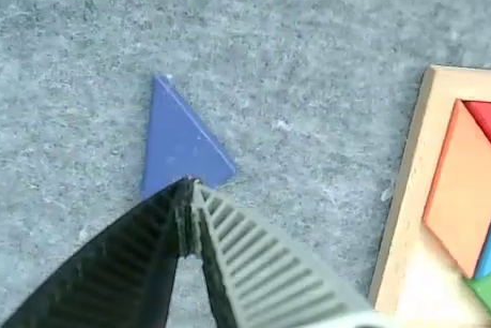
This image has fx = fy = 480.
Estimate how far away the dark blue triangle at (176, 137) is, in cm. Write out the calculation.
Real size ≈ 2.7 cm
Endpoints: (147, 135), (220, 142)
Size in the image = √((220 - 147)² + (142 - 135)²) = 73 px
Distance from the camera = focal length · real size / size in the image = 480 · 2.7 / 73 = 17.8 cm
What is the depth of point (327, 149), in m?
0.180
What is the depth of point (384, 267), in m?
0.188
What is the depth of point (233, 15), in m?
0.163
